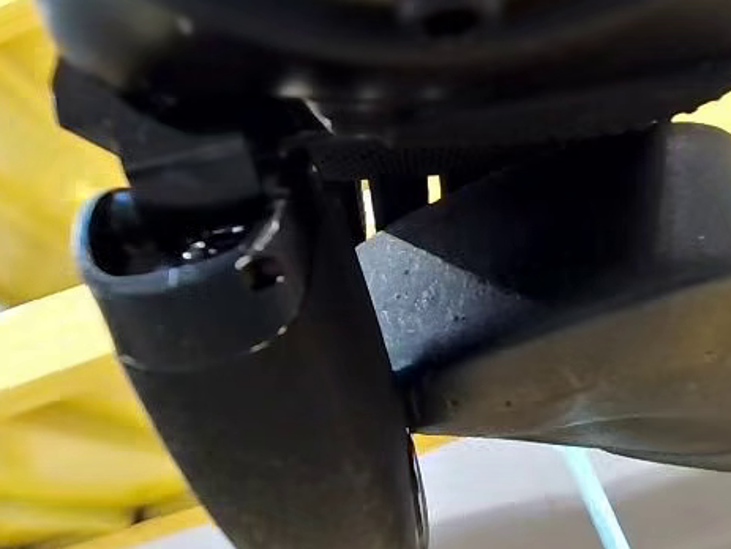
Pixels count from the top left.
Q: What's the camera depth reading for pixel (412, 469)?
A: Approximately 8.6 cm
Q: Estimate, in the real 3D scene, the distance from pixel (412, 469) to pixel (704, 344).
A: Approximately 5.7 cm
Q: am i right that pixel (374, 273) is further from camera than pixel (704, 344)
A: Yes
Q: Find the real distance, not the image one, between pixel (401, 538) and pixel (213, 417).
A: Approximately 4.3 cm
Q: Is pixel (401, 538) nearer the camera than pixel (248, 384) is?
A: No
Q: Distance of pixel (314, 466) from the lens?
A: Approximately 7.0 cm
Q: how far is pixel (374, 273) from pixel (248, 384) in real life
A: Approximately 4.9 cm
Q: Does the gap between the lens and pixel (213, 417) exceed 3 cm?
A: Yes
